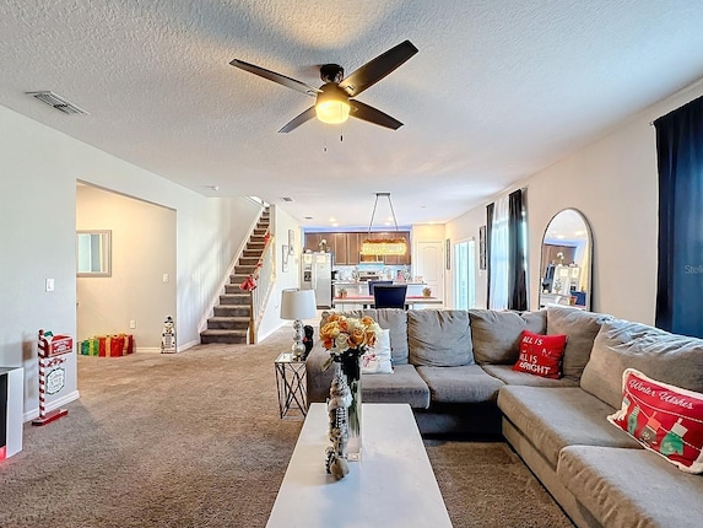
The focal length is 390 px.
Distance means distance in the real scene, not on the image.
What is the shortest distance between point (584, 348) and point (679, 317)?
2.03 ft

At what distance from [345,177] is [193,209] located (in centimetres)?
283

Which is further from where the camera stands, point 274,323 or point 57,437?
point 274,323

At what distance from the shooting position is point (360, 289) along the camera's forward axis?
10.8m

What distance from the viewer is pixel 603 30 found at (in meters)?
2.11

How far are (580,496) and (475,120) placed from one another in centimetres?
277

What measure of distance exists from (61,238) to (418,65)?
3592 millimetres

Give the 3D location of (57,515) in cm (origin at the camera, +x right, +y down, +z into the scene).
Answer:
(-159, 135, 203)

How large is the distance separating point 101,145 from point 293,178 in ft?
7.59

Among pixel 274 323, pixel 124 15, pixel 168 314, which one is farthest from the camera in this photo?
pixel 274 323

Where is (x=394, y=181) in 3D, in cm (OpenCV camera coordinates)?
(61, -119, 563)

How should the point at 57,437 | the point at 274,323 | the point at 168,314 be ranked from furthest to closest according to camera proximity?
the point at 274,323 > the point at 168,314 > the point at 57,437

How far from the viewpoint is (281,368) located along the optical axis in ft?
11.3

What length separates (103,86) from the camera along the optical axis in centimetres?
265

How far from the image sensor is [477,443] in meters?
2.94

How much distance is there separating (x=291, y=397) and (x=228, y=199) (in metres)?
5.74

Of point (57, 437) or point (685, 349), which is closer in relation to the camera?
point (685, 349)

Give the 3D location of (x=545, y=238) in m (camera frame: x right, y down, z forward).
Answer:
(2.38, -0.31, 4.87)

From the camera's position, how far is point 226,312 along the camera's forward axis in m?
7.26

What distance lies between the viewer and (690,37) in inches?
86.9

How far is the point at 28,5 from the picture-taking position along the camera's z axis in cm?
182

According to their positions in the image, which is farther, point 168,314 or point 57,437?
point 168,314

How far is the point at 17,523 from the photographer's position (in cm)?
195
